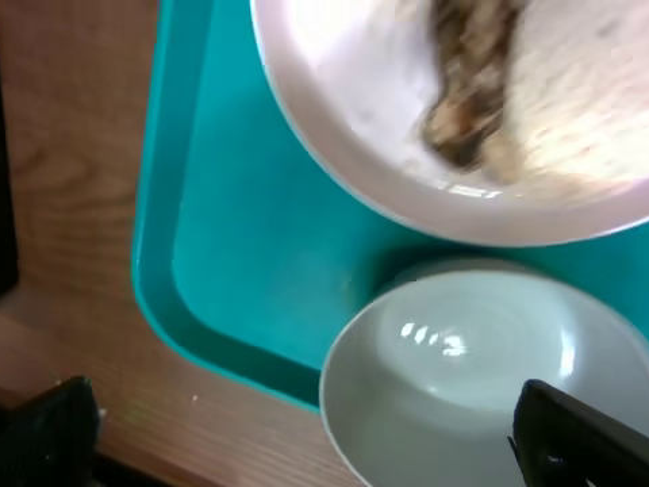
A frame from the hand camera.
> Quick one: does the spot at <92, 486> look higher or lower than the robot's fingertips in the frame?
The spot at <92, 486> is lower in the frame.
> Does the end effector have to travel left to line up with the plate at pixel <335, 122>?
No
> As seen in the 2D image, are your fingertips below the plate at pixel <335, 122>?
Yes.
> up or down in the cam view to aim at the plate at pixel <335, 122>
Up in the wrist-cam view.
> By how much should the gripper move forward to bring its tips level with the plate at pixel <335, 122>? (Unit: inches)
4.3 inches along the approach axis.
